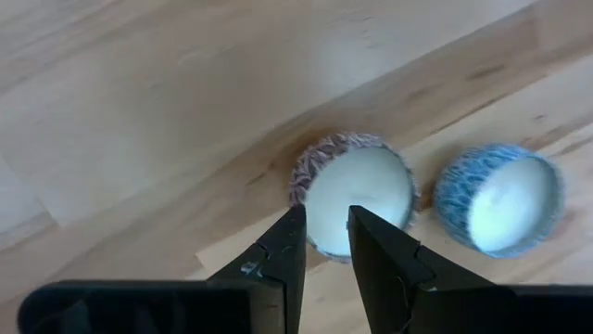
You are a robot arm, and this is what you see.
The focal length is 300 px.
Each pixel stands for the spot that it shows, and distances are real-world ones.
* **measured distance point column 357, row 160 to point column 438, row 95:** 7 cm
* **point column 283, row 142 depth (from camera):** 16 cm
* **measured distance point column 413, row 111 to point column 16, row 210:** 21 cm
